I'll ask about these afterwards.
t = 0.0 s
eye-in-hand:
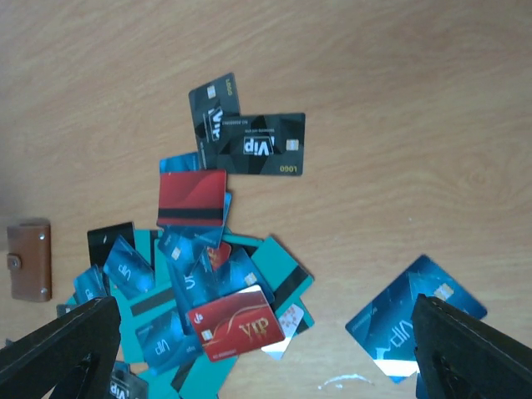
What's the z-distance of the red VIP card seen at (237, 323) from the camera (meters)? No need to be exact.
0.30

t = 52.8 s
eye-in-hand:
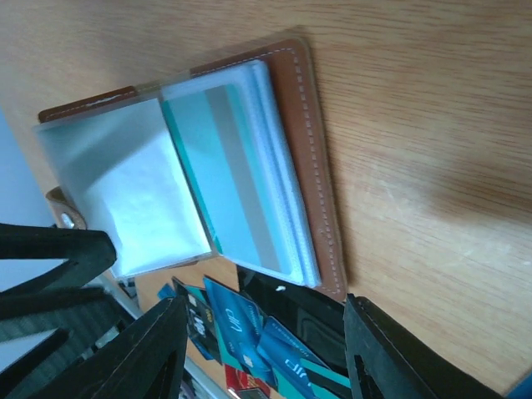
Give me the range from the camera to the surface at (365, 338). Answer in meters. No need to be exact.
0.08

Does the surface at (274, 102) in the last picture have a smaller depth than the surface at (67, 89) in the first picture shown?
Yes.

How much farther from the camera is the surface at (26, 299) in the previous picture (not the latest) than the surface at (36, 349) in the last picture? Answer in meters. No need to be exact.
0.34

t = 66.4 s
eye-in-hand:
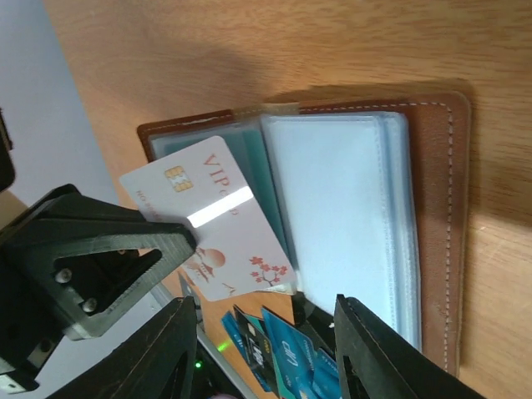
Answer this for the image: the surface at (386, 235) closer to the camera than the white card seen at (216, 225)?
Yes.

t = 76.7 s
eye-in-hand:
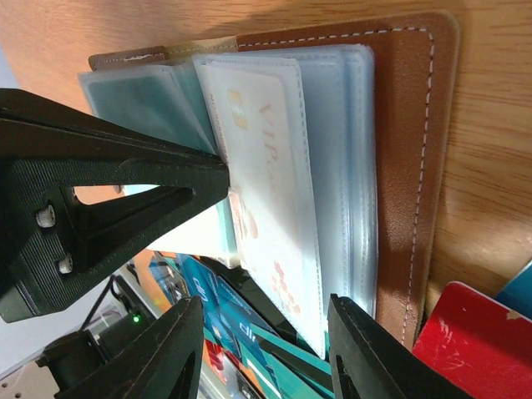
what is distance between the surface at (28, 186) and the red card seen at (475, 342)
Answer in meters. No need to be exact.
0.12

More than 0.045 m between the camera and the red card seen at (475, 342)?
Yes.

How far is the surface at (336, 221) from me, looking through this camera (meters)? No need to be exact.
0.09

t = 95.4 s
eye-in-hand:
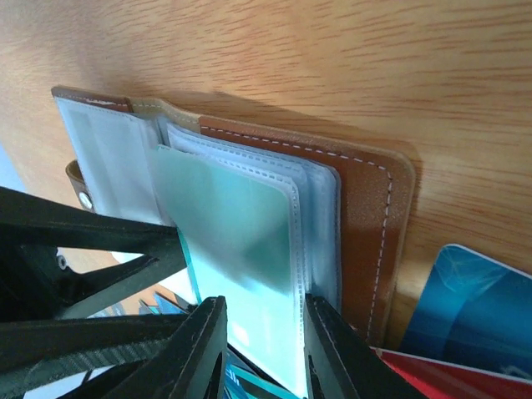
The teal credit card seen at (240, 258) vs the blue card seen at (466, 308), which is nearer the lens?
blue card

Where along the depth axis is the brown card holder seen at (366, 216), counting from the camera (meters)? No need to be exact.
0.07

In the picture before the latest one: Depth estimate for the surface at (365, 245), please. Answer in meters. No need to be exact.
0.09

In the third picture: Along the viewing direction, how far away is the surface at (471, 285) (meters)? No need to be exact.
0.10

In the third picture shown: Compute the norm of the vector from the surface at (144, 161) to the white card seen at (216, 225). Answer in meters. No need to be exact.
0.22

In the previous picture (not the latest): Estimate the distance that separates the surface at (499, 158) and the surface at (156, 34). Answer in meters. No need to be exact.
0.13

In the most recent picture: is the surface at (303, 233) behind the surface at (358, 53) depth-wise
Yes.

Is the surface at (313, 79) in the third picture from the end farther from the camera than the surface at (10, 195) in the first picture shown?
No.

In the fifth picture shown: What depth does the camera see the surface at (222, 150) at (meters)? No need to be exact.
0.09

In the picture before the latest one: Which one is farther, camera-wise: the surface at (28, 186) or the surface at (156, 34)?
surface at (156, 34)

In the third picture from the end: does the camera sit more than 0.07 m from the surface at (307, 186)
Yes.

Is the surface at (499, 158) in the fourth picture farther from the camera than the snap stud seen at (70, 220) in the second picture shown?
No.

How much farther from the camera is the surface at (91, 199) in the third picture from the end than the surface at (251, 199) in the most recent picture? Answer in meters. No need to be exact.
0.09

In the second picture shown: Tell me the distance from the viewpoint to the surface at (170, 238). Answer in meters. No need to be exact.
0.18

